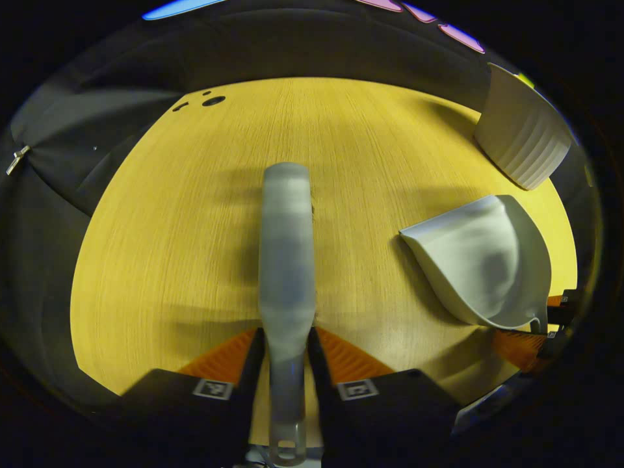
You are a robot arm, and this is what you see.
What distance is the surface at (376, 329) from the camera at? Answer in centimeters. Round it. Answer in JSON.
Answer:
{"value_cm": 15}
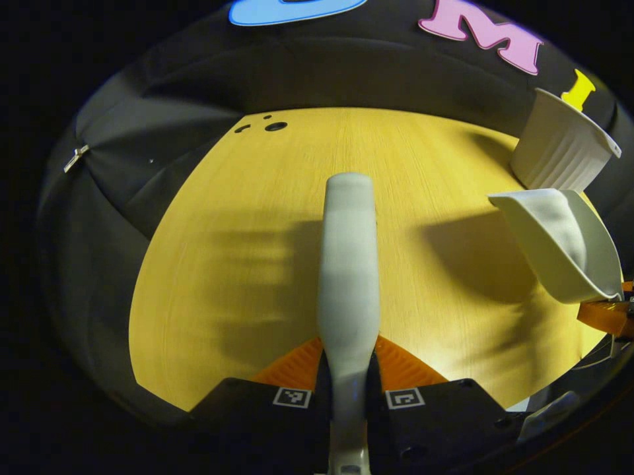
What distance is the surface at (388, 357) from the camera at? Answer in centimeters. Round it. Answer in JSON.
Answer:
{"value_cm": 10}
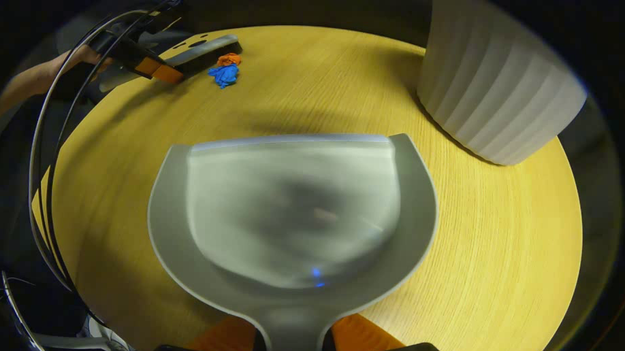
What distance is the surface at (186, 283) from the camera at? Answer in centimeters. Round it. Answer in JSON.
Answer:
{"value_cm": 9}
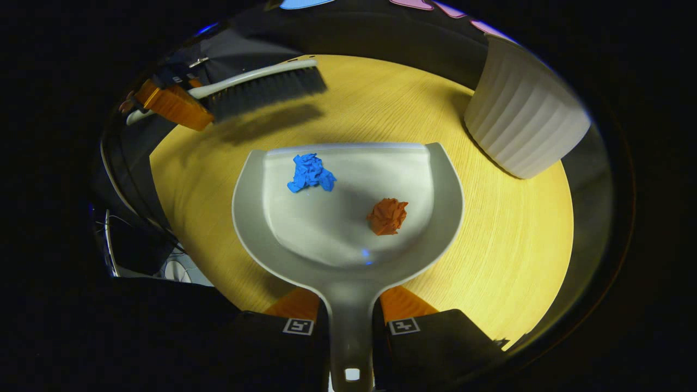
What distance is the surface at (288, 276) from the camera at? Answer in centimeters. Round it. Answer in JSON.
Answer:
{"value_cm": 11}
